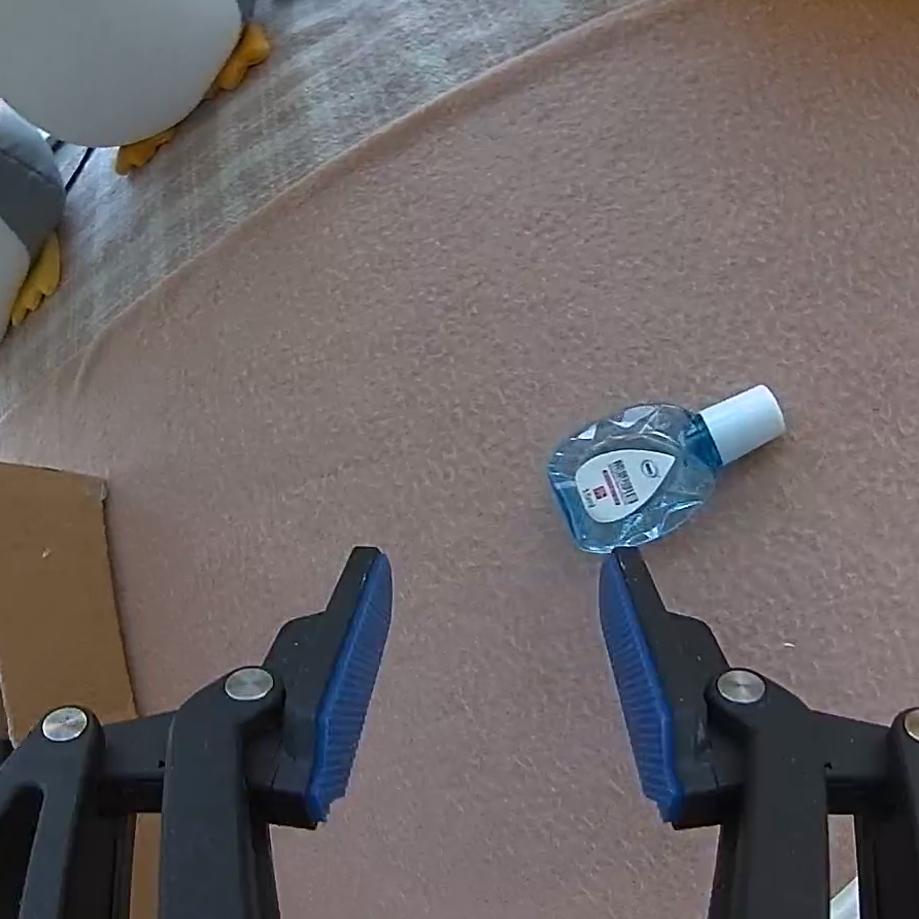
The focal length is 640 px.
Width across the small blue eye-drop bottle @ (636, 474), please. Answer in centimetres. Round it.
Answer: 3
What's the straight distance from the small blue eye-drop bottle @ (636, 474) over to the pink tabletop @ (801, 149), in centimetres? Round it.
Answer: 10
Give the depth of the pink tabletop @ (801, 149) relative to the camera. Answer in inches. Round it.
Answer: 6
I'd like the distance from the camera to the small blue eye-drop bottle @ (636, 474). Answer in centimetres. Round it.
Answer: 14
